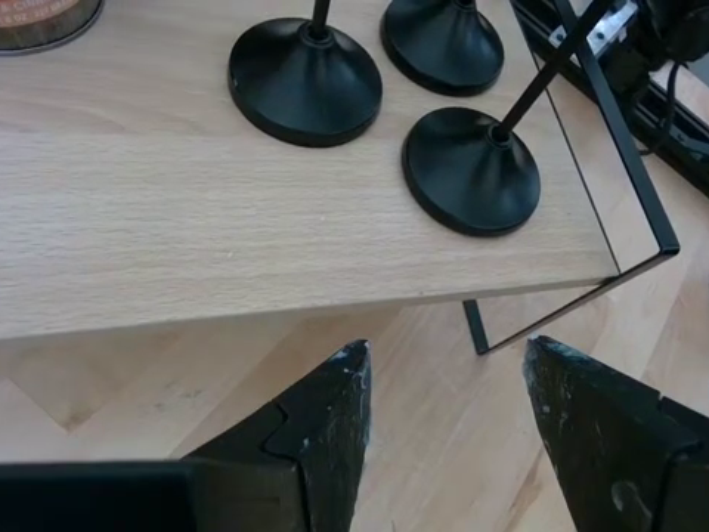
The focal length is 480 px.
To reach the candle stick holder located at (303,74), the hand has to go left.
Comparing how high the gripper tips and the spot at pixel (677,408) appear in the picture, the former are higher.
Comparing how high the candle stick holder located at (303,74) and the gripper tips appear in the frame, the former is higher.
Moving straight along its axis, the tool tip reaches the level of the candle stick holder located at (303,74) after 12.3 cm.
